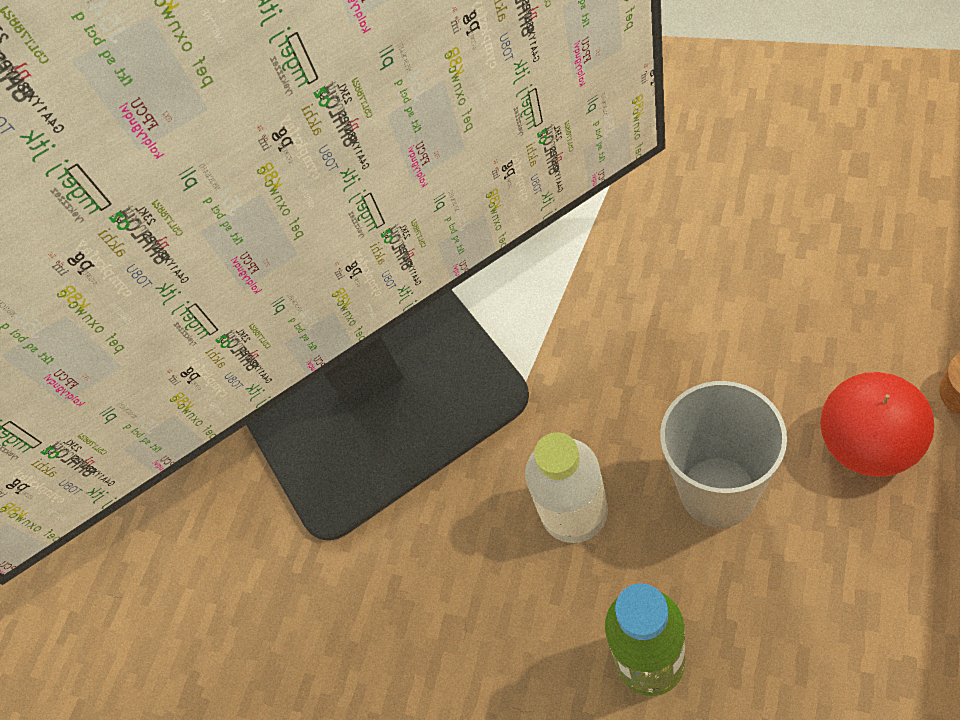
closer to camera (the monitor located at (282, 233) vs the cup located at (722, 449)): the monitor
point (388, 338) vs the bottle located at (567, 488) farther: point (388, 338)
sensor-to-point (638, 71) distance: 67.4 cm
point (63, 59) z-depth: 43.5 cm
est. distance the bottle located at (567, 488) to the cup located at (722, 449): 14.5 cm
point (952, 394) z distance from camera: 69.0 cm
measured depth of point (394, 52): 53.9 cm
